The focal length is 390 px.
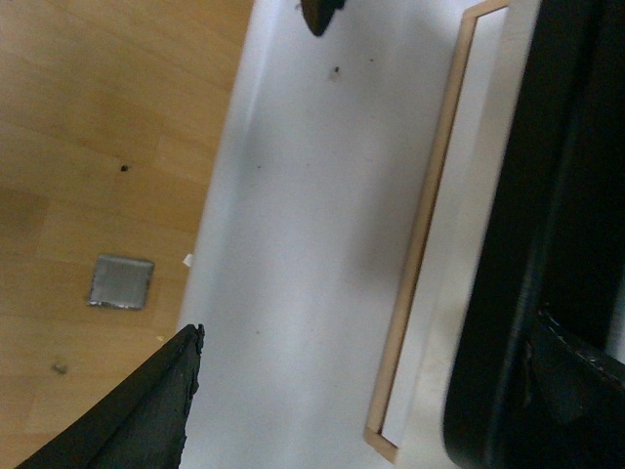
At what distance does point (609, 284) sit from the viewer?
0.293 feet

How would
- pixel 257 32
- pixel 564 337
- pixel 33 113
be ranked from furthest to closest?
pixel 33 113
pixel 257 32
pixel 564 337

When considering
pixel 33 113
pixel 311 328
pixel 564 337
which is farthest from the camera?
pixel 33 113

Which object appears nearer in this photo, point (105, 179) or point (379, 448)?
point (379, 448)

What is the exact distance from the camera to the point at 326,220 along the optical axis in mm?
263

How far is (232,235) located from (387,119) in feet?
0.476

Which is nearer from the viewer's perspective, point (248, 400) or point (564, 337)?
point (564, 337)

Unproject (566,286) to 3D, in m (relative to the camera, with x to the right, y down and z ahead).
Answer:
(0.060, 0.011, 0.090)

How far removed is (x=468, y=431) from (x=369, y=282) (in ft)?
0.657

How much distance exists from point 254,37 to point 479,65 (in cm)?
17.2

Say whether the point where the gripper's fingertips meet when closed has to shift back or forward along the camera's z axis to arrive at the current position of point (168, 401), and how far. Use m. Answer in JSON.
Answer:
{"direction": "back", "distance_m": 0.020}

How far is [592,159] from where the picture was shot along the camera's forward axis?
0.090m

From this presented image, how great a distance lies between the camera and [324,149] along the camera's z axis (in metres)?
0.257

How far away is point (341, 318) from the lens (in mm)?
278

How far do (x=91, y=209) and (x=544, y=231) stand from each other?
909 millimetres

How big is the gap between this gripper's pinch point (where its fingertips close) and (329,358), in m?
0.185

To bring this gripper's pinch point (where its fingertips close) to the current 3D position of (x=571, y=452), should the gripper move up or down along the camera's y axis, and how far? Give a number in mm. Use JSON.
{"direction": "down", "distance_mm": 25}

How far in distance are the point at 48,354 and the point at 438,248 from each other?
2.828ft

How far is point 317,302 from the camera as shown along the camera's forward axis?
0.870 ft

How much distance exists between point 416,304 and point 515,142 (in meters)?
0.207

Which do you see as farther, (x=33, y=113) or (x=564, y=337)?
(x=33, y=113)

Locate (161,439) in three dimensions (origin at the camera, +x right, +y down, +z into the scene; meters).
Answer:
(-0.031, 0.041, 0.079)

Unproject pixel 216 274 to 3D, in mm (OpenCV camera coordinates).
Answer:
(-56, 20, 224)

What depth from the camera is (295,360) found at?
259 millimetres

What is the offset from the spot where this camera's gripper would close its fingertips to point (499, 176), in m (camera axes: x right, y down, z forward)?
(0.041, -0.039, 0.001)

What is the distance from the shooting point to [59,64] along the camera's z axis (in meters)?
0.793

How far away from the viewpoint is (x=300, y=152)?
24.7 cm
